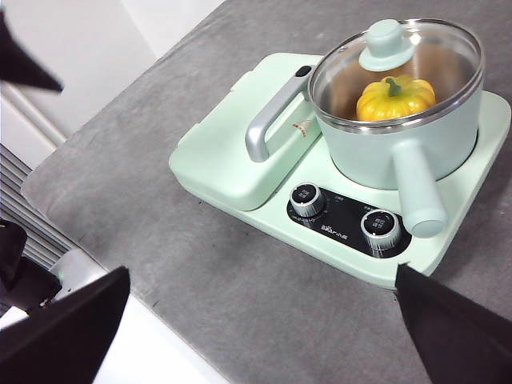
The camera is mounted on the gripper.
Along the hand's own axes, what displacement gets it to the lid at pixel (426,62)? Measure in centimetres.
Right 16.7 centimetres, up 6.1 centimetres, forward 29.0 centimetres

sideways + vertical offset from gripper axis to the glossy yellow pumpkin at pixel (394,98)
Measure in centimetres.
Right 13.5 centimetres, up 2.7 centimetres

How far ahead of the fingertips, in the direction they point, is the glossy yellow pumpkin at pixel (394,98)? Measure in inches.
Approximately 10.9 inches

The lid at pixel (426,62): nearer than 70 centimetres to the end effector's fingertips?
Yep

